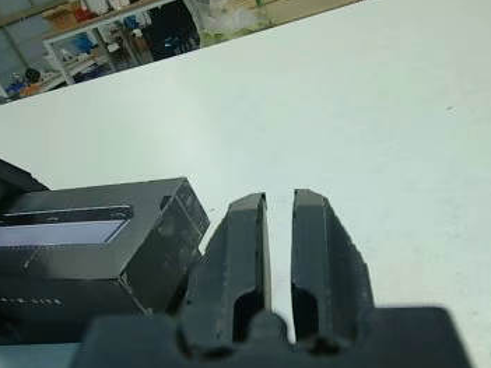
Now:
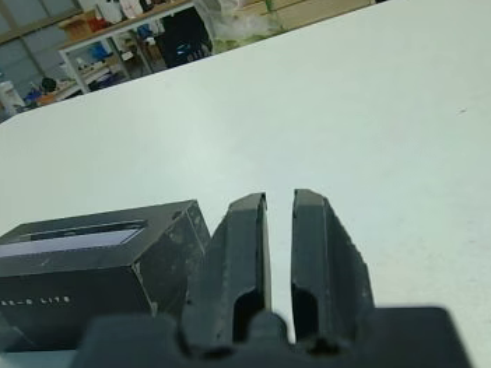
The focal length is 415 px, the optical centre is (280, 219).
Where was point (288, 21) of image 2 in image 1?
[277, 16]
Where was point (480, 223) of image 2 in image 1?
[466, 218]
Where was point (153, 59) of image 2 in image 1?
[139, 51]
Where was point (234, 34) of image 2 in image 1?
[222, 27]
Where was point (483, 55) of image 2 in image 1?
[470, 53]
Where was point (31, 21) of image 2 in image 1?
[14, 11]
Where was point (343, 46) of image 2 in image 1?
[332, 42]
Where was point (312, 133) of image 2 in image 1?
[301, 128]
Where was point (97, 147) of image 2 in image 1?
[83, 140]
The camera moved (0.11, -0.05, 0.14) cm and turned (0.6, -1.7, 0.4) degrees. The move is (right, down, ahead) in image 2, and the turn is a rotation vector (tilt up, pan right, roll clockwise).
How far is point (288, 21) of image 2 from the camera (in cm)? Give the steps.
Same point in image 1: (277, 16)
Lens distortion: small
With the camera's turn undone = (277, 16) rotated by (-0.6, 1.7, -0.4) degrees = (288, 21)
Parallax in x = 288 − 288 = 0 px, too small to triangulate
Depth by eye ≈ 263.8 cm
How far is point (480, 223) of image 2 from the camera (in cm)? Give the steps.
Same point in image 1: (466, 218)
Lens distortion: small
With the camera's turn undone = (466, 218) rotated by (-0.6, 1.7, -0.4) degrees = (481, 221)
Parallax in y = 221 − 223 = -2 px, too small to triangulate
Depth by eye ≈ 16.8 cm
